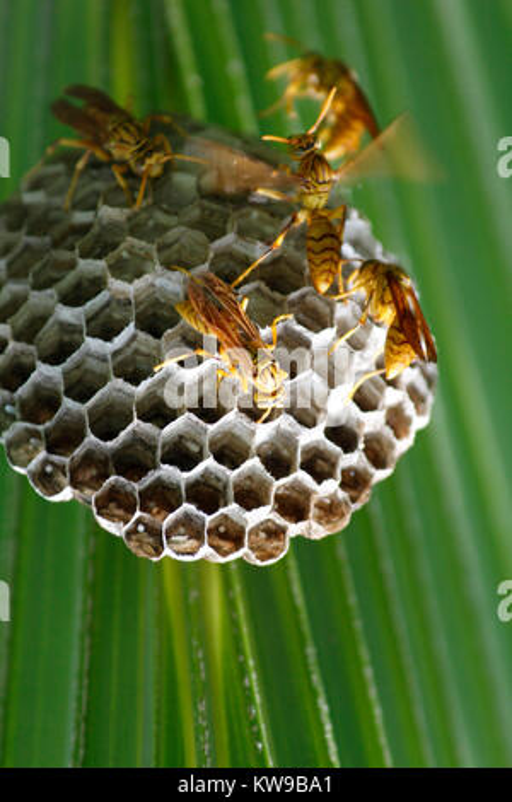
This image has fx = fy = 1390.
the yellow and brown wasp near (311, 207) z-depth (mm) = 139
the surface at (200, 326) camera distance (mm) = 130
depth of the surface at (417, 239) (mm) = 144
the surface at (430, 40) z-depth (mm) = 142
